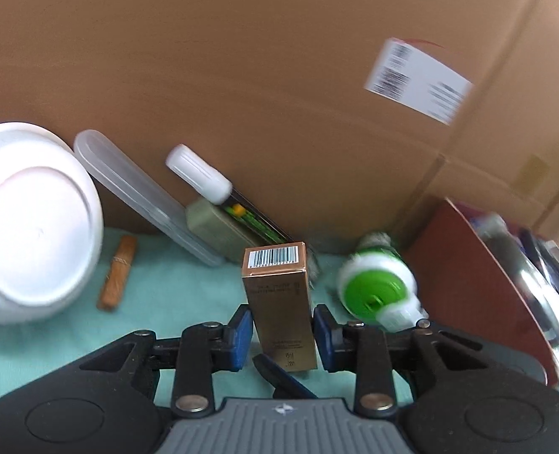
(1) Is there a big brown cardboard carton in view? Answer yes or no.
Solution: Yes
(2) Find a red-brown box. Give the pixel, then the depth in inches.
Solution: (x=476, y=274), 9 in
